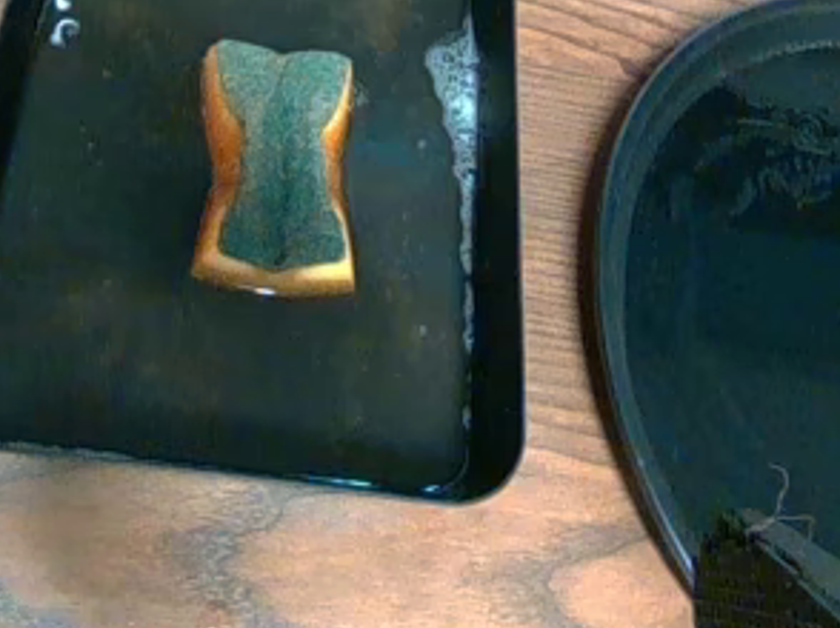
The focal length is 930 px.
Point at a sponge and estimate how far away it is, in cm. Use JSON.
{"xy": [272, 164], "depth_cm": 32.2}
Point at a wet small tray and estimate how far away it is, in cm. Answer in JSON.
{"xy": [81, 281], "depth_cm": 31.8}
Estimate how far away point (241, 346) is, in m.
0.322
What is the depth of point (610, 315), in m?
0.344
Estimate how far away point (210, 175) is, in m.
0.344
